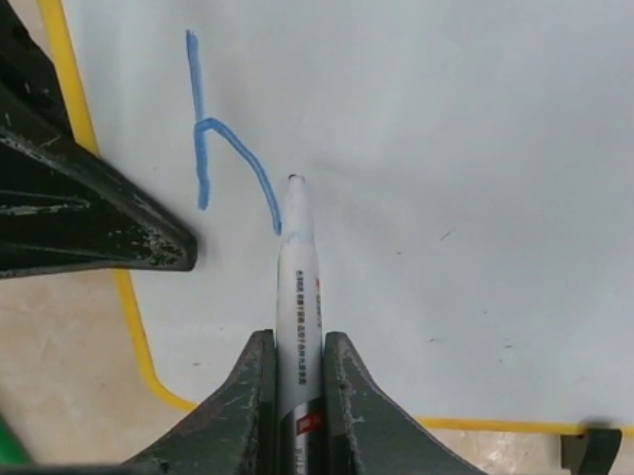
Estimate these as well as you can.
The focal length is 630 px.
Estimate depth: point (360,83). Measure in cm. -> 16.7cm.
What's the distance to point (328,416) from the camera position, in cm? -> The depth is 9.4cm.
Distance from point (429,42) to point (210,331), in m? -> Looks like 0.130m.
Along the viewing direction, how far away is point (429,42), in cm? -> I'd estimate 15.9cm.
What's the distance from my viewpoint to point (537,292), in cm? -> The camera is 20.9cm from point (537,292).
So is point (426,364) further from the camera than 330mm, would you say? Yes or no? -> No
